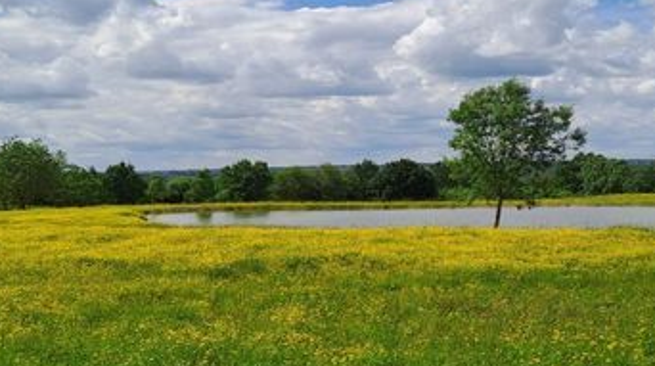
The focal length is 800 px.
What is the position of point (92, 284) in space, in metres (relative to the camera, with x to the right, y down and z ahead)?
(-6.53, 2.83, 22.67)

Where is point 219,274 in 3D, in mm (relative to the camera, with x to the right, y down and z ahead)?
(-3314, 2835, 24870)

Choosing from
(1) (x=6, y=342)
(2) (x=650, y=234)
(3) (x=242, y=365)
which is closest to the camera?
(3) (x=242, y=365)

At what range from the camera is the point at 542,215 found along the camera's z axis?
77076 millimetres

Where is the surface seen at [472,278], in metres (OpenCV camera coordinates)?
(4.11, 2.71, 22.54)

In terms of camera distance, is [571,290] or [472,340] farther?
[571,290]

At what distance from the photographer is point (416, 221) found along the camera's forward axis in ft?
229

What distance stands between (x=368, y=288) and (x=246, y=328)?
20.1ft

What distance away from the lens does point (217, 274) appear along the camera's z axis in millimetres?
24857

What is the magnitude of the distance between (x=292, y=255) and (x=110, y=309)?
10.9 meters

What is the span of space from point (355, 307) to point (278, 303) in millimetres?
2047

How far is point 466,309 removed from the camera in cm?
1766

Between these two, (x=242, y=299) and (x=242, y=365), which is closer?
(x=242, y=365)

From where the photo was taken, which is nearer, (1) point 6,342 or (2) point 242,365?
(2) point 242,365

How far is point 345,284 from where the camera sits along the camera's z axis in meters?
21.9

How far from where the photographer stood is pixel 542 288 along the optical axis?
2037cm

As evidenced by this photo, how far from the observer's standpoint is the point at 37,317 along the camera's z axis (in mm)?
17372

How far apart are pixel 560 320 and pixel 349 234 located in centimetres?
2529

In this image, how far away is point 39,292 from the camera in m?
21.1

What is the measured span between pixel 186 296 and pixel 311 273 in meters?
5.26

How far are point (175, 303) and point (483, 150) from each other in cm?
4843

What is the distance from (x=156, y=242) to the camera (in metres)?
37.4

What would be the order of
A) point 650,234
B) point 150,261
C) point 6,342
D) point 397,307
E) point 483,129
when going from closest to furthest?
point 6,342
point 397,307
point 150,261
point 650,234
point 483,129
